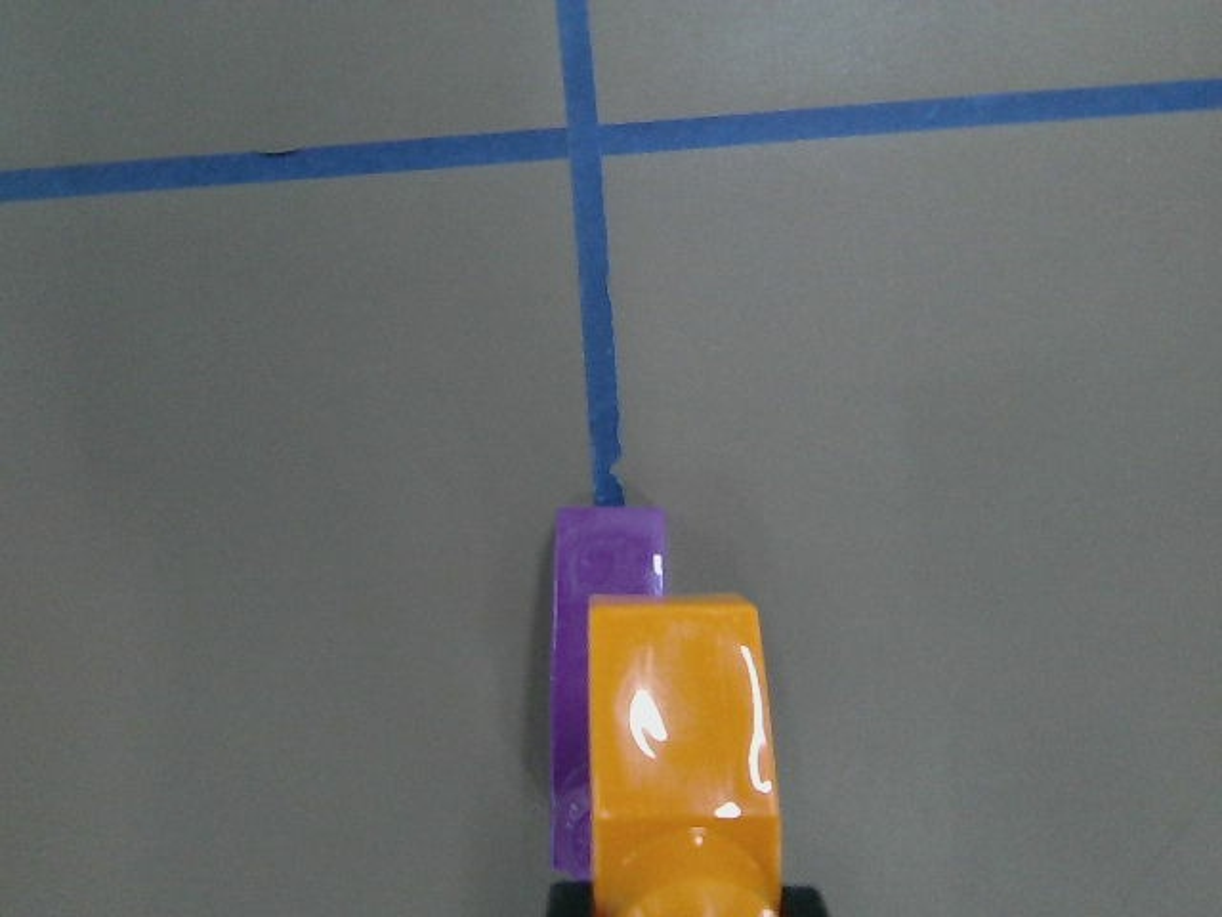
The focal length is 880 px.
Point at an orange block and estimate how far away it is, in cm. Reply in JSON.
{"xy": [680, 726], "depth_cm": 15.4}
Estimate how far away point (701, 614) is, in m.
0.164
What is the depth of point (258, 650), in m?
0.269
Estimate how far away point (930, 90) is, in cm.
27.7
